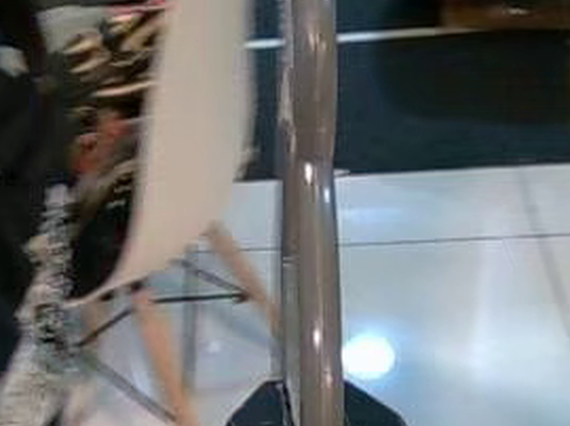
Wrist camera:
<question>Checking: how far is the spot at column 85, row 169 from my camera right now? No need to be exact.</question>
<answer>The camera is 78 cm from the spot at column 85, row 169.</answer>
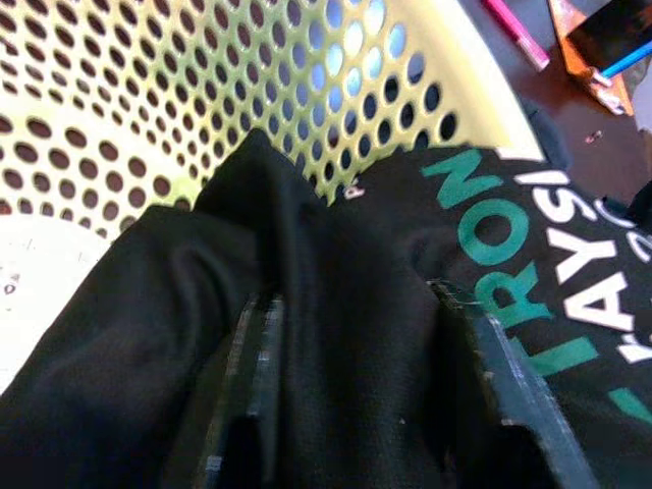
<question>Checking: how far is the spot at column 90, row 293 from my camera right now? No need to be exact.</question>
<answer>The camera is 9 cm from the spot at column 90, row 293.</answer>
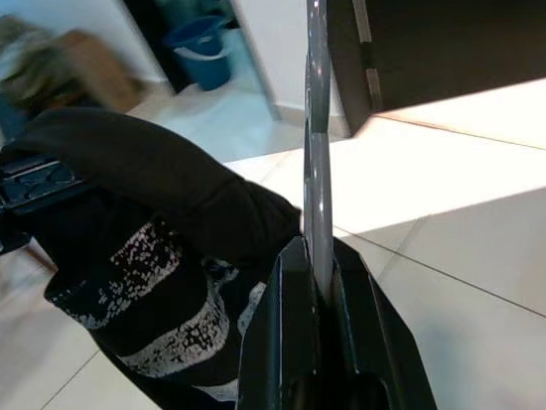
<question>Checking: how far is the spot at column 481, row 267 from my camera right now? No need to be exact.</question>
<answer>The camera is 95 cm from the spot at column 481, row 267.</answer>
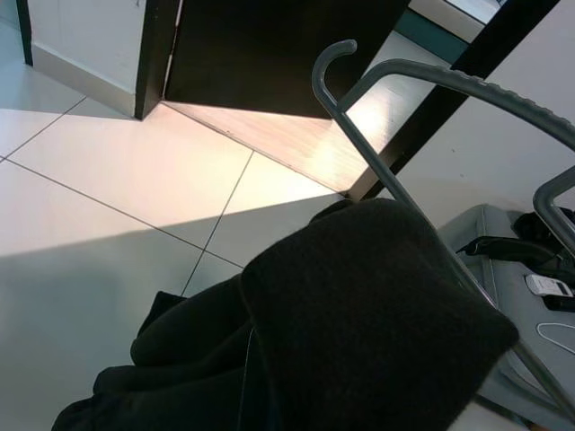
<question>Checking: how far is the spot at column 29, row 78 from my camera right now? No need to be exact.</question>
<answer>The camera is 111 cm from the spot at column 29, row 78.</answer>
